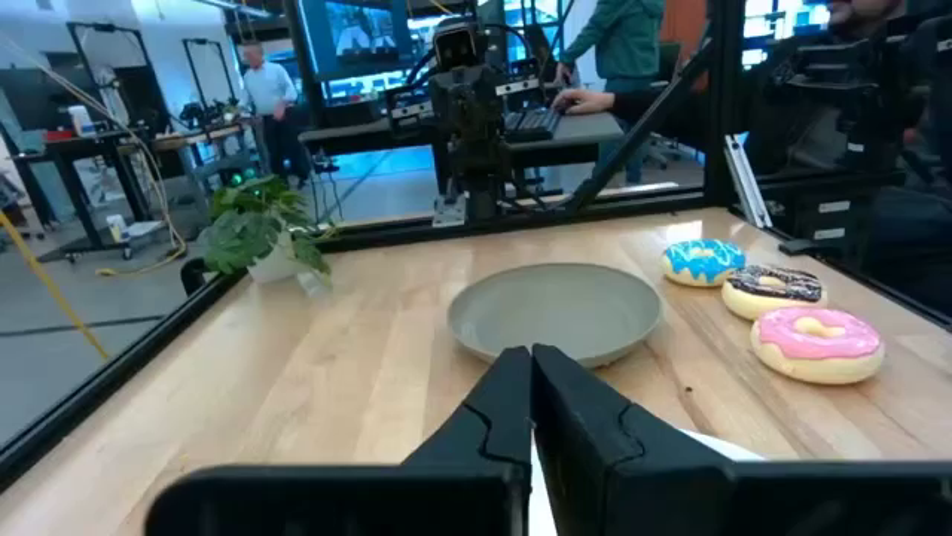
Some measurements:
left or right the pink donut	Right.
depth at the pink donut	0.351 meters.
